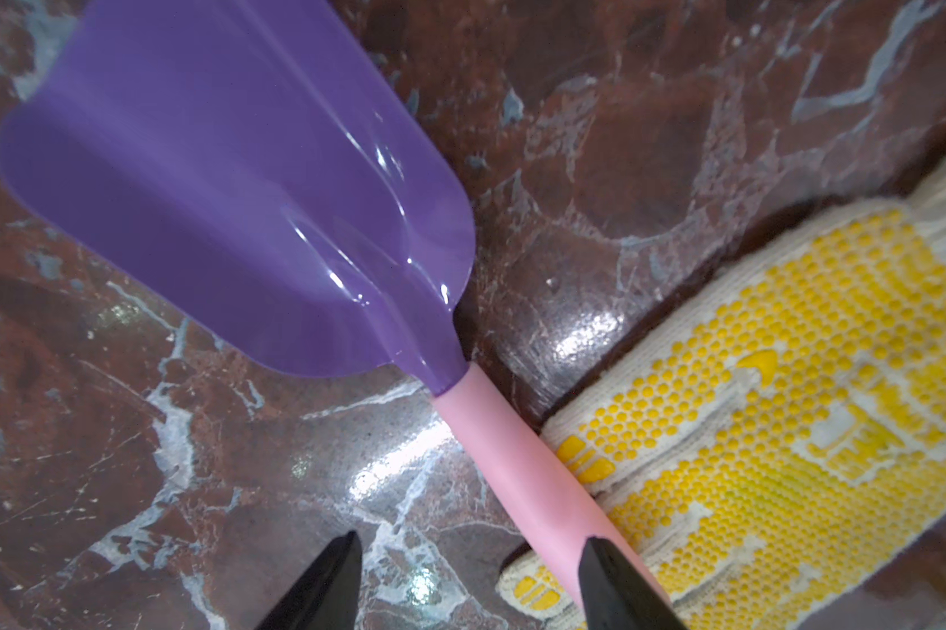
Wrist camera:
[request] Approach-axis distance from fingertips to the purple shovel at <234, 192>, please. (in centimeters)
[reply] Approximately 2.6 centimeters.
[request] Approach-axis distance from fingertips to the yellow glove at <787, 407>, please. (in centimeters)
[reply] Approximately 2.9 centimeters.
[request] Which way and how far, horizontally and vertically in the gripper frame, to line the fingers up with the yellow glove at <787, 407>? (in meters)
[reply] To line the gripper up with the yellow glove at <787, 407> in its own frame, it should move 0.094 meters right and 0.021 meters up.
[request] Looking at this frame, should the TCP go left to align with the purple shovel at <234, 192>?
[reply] yes
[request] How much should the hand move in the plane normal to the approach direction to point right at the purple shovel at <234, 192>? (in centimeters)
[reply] Move the gripper 5.3 centimeters left and 7.7 centimeters up.
